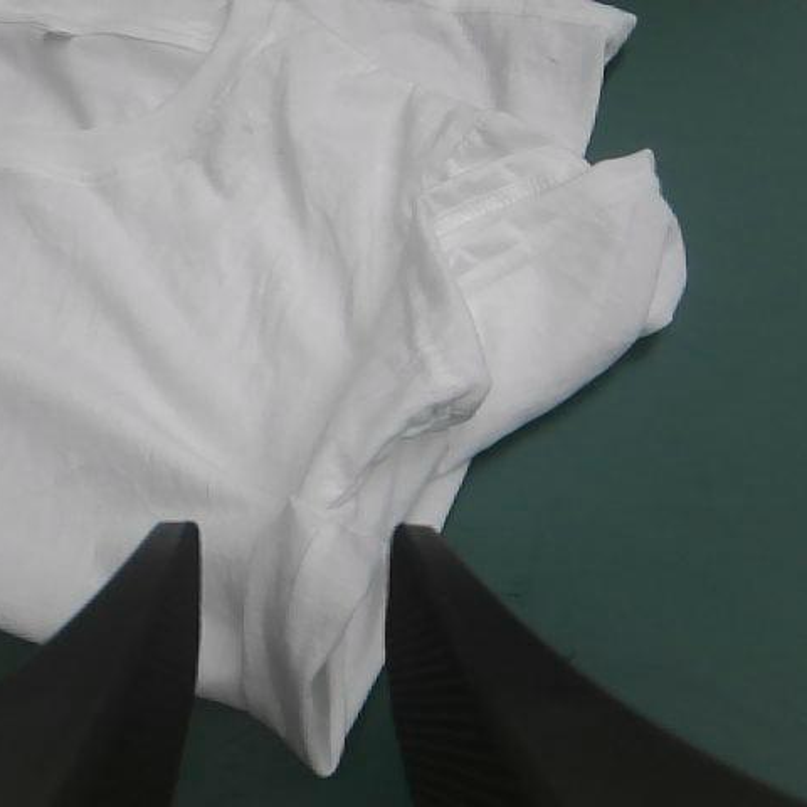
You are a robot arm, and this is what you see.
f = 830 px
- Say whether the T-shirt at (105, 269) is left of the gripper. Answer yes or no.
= Yes.
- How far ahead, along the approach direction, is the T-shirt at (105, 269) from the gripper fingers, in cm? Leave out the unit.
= 22
